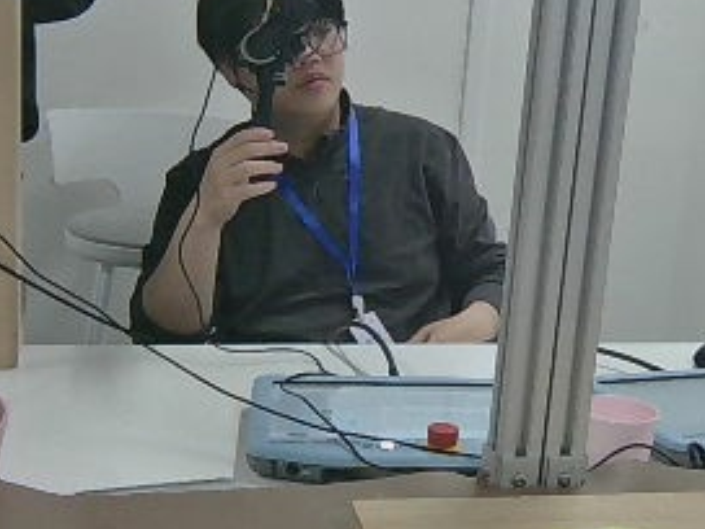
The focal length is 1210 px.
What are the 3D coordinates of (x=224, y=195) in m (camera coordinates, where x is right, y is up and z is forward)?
(-0.153, 0.082, 1.480)

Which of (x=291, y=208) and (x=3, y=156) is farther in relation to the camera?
(x=291, y=208)

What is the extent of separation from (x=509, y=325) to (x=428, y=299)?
3.255ft

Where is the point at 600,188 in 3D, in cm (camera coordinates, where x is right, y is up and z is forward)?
(15.7, 4.9, 75.7)

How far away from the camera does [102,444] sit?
44.53 inches

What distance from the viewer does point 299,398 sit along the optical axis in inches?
47.25

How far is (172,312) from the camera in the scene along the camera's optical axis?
62.05 inches

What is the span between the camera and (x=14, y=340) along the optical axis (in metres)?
1.337

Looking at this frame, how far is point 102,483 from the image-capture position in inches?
40.98

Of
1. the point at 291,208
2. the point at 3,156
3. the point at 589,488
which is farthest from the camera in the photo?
the point at 291,208

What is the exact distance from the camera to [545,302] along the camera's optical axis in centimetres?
76.9

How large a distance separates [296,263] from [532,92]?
0.977m

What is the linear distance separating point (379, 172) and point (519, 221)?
3.258 ft

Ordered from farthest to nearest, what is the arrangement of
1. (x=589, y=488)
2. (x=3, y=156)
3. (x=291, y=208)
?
(x=291, y=208) > (x=3, y=156) > (x=589, y=488)

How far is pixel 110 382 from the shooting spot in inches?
51.62

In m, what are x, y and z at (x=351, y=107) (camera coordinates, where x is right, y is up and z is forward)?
(-0.001, 0.223, 1.732)

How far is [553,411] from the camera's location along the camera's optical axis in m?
0.787

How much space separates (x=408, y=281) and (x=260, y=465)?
70.7 cm

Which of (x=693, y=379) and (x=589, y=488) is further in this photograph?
(x=693, y=379)

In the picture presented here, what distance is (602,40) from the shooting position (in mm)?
734

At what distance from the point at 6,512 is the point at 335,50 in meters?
0.939

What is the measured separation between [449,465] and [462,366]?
0.402 metres
